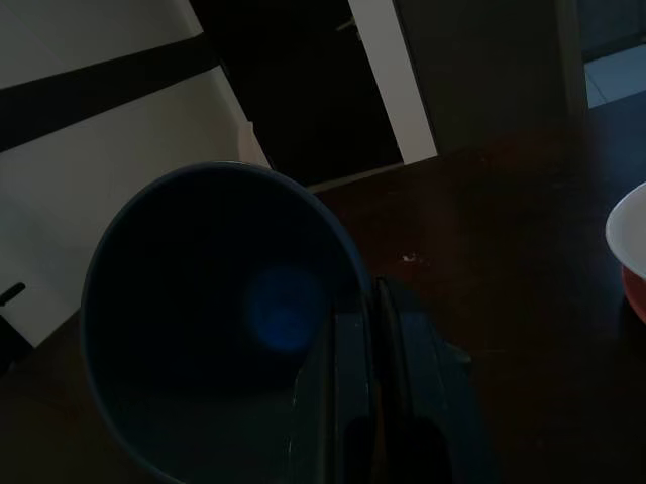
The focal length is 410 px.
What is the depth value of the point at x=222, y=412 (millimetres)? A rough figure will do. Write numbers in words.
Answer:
One hundred twenty-nine millimetres
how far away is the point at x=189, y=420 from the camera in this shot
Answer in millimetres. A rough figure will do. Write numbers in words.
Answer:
One hundred twenty-two millimetres
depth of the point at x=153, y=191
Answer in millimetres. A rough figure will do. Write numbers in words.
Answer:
One hundred eleven millimetres
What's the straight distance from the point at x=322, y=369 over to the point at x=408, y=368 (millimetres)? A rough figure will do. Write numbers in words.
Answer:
Fifteen millimetres
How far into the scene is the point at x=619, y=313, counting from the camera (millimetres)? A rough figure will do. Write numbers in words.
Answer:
Two hundred fifty-two millimetres
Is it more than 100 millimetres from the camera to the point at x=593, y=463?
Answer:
Yes
